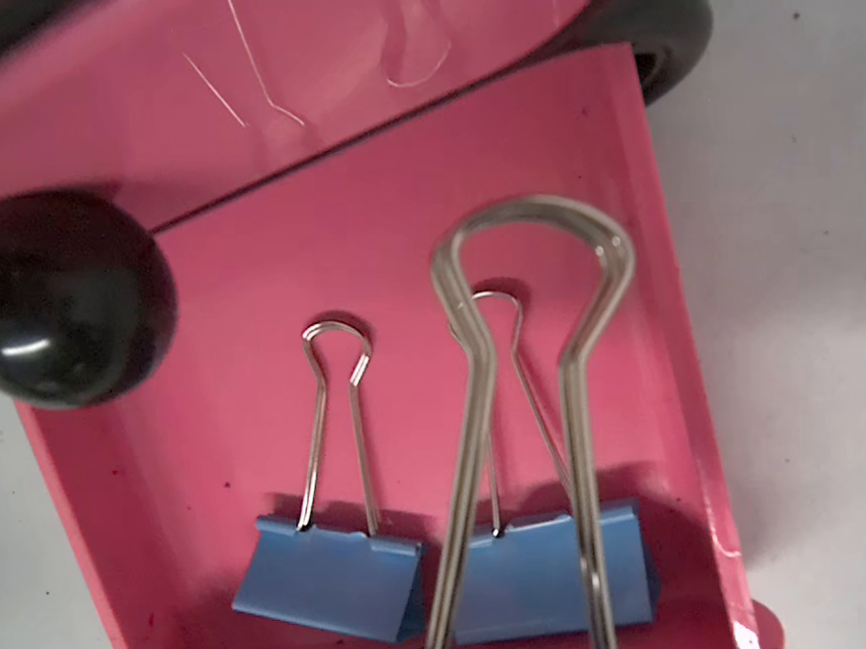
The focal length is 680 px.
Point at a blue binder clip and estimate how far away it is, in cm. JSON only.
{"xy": [329, 581], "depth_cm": 18.1}
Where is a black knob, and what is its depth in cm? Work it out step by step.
Location: (53, 275)
Endpoints: (56, 192), (56, 407)
Size in pixels = 407 - 192 = 215 px
Physical size ~ 2.7 cm
Distance = focal length * physical size / size in pixels = 680 * 2.7 / 215 = 8.5 cm
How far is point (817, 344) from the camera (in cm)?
15.5
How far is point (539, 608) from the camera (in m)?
0.165
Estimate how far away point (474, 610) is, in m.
0.170
